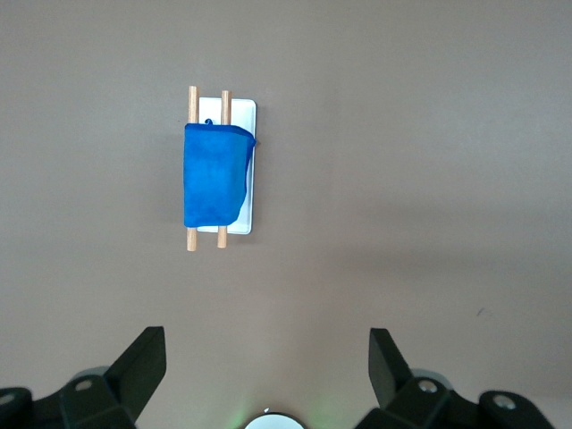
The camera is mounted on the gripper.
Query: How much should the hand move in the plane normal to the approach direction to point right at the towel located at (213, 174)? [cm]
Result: 10.2 to the left; 9.6 up
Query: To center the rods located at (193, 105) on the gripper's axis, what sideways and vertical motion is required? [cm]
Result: 12.5 to the left; 19.2 up
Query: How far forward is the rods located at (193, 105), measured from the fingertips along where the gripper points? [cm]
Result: 34.3
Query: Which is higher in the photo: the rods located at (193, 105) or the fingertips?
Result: the rods located at (193, 105)
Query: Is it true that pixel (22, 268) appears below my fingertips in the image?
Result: no
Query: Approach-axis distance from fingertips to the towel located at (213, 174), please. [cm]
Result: 35.8
